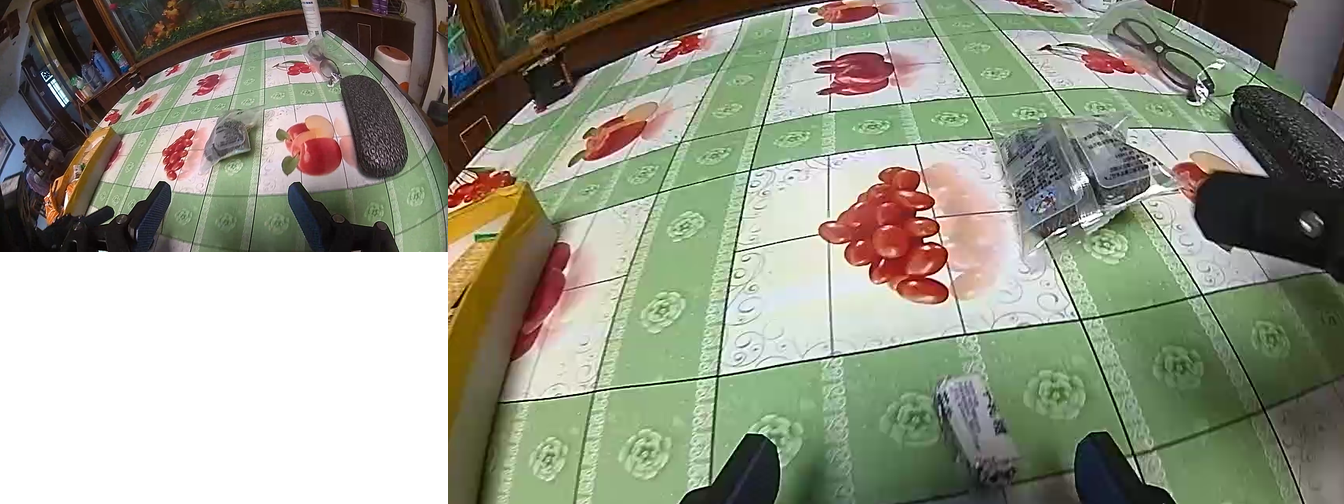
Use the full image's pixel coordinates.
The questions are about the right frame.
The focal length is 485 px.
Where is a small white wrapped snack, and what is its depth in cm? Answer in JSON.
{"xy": [975, 429], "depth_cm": 13.1}
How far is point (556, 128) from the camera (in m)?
0.354
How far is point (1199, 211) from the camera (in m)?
0.106
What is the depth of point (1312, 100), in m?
0.251
